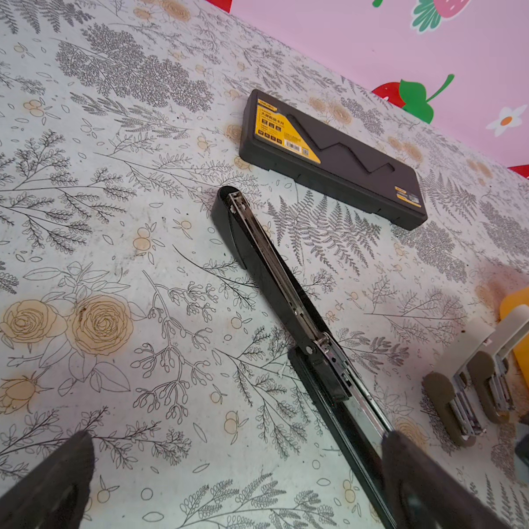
If the yellow label seen at (274, 127) switched sides relative to the gripper, would it end up on the camera's right? -> no
Right or left: which direction should I push the black case seen at (356, 173) to widen its gap from the photo's centre line? -> right
